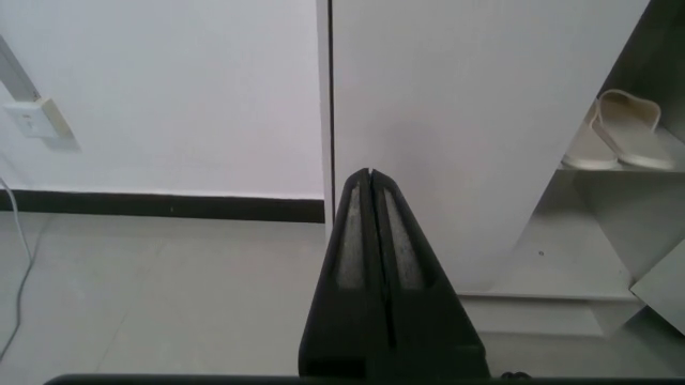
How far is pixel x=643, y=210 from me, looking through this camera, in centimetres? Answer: 53.8 cm or so.
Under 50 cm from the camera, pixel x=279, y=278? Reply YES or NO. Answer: NO
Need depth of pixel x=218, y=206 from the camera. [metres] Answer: Its depth is about 0.799 m.
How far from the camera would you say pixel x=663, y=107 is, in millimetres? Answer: Somewhere near 510 mm.
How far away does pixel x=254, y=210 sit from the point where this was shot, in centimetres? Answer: That's 80.2 cm.
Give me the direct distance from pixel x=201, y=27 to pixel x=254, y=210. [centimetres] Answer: About 39.4 cm, straight-line.
